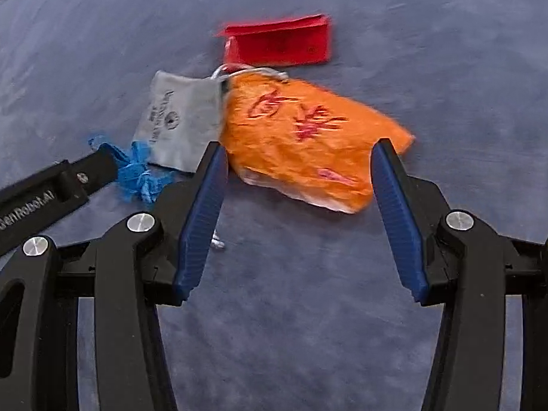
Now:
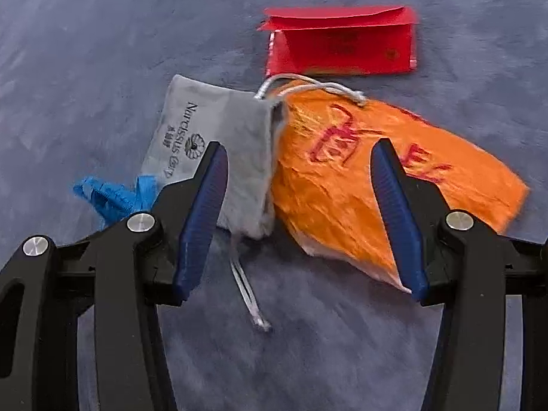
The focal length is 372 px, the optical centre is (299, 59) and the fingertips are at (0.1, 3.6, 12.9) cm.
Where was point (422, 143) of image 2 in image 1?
[328, 105]
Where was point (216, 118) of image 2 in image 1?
[185, 98]
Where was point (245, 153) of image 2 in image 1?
[203, 115]
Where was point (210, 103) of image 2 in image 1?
[182, 89]
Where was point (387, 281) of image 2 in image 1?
[303, 199]
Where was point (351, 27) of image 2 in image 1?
[282, 29]
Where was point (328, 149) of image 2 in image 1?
[259, 109]
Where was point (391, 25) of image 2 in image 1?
[311, 26]
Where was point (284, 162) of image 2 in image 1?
[230, 119]
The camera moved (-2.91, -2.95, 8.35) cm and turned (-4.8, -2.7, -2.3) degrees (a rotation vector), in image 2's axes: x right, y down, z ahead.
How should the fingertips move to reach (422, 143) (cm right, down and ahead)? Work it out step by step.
Match in image 1: (328, 105)
Lens distortion: too large to triangulate
Estimated depth ≈ 16.7 cm
Right of the camera ≈ 5.9 cm
Down from the camera ≈ 4.0 cm
From the fingertips = (right, down, depth) - fingertips = (5.9, 4.0, 16.7) - (0.1, 3.6, 12.9) = (5.8, 0.4, 3.8) cm
Between the fingers? no
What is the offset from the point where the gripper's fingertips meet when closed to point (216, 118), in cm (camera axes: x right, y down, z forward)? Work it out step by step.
Match in image 1: (185, 98)
Lens distortion: small
With the camera's turn undone = (185, 98) rotated by (4.8, 2.7, 2.3) degrees = (204, 62)
Parallax in y = 62 - 118 = -56 px
Pixels from centre = 62 - 59 = 3 px
Depth = (focal length · move down - pixels from centre · move ahead) / parallax = (372 · (-2.95) - 3 · 8.35) / (-56) = (-1097.4 - 25.05) / (-56) = -1122.45 / (-56) = 20.0 cm
Right of the camera = (x - centre x) · depth / focal length = (216 - 299) · 20.0 / 372 = -4.5 cm
Down from the camera = (y - centre y) · depth / focal length = (118 - 59) · 20.0 / 372 = 3.2 cm
From the fingertips = (right, down, depth) - fingertips = (-4.5, 3.2, 20.0) - (0.1, 3.6, 12.9) = (-4.6, -0.4, 7.1) cm
Between the fingers? no
